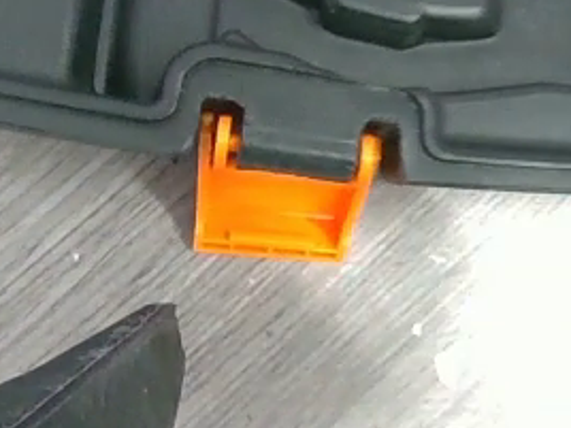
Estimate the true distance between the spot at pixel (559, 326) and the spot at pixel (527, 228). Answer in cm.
Measured point to point, the spot at pixel (559, 326) and the spot at pixel (527, 228) are 3 centimeters apart.

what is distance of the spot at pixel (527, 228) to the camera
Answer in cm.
The spot at pixel (527, 228) appears at a camera distance of 21 centimeters.

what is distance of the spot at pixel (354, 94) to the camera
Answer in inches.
The distance from the camera to the spot at pixel (354, 94) is 6 inches.

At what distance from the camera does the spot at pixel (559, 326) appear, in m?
The spot at pixel (559, 326) appears at a camera distance of 0.21 meters.

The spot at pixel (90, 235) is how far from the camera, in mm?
The range from the camera to the spot at pixel (90, 235) is 205 millimeters.

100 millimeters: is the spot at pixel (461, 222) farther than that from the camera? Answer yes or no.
yes

